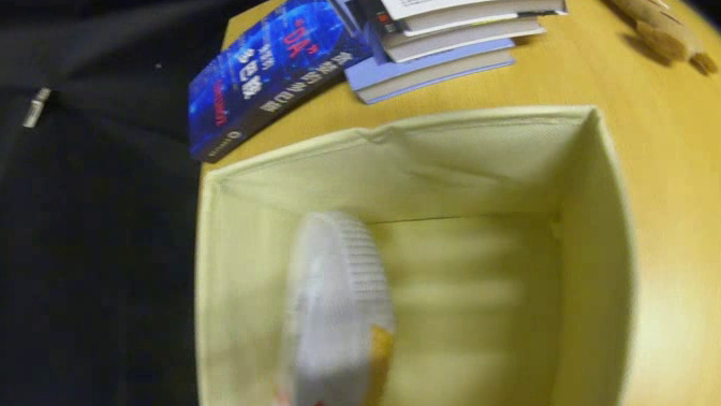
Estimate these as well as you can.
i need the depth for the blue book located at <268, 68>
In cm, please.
38.7 centimetres
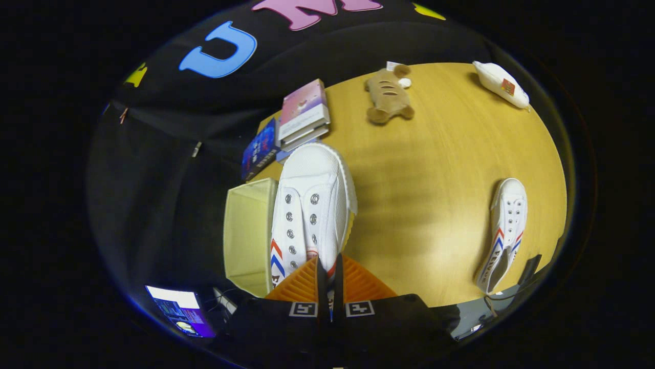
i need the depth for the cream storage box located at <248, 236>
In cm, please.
42.7 centimetres
